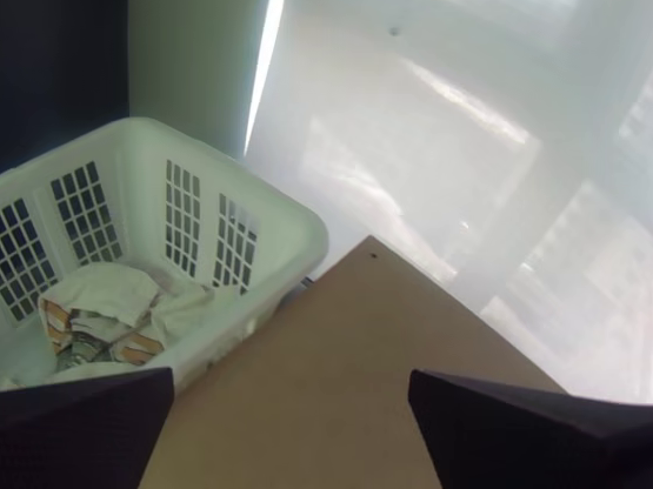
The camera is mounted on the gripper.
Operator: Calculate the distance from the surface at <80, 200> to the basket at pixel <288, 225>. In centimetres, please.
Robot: ~35.6 cm
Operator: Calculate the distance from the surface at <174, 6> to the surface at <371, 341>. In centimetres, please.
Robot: ~87.7 cm
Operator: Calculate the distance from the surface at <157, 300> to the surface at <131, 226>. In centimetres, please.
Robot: ~14.1 cm
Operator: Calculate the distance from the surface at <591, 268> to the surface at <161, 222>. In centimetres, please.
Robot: ~69.2 cm
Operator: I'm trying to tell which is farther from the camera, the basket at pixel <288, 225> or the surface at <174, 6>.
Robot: Probably the surface at <174, 6>.
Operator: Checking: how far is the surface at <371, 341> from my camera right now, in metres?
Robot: It's about 0.391 m away.
